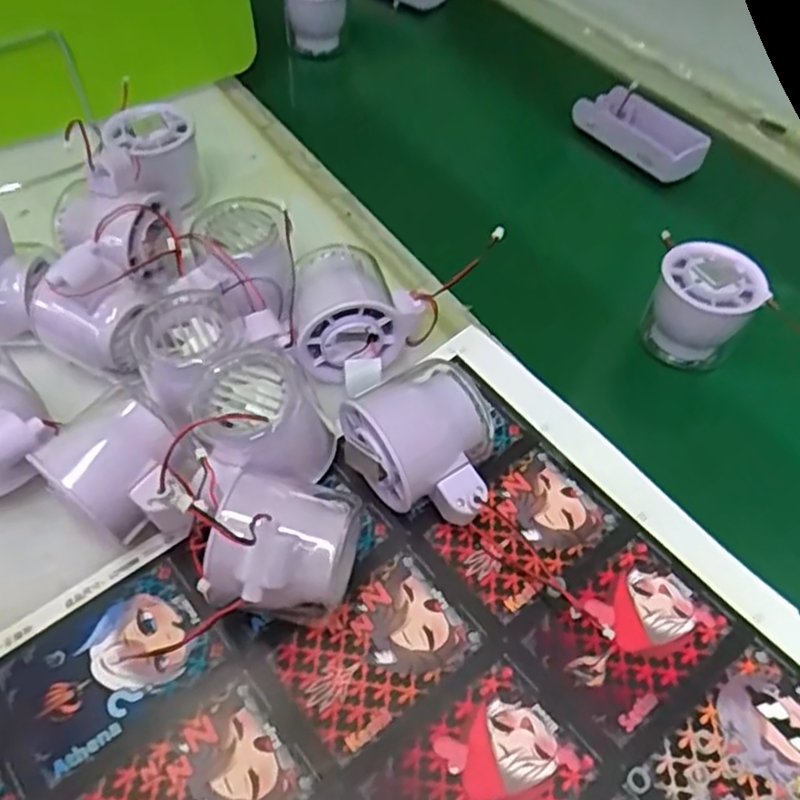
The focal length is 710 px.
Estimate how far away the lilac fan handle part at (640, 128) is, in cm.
57.2
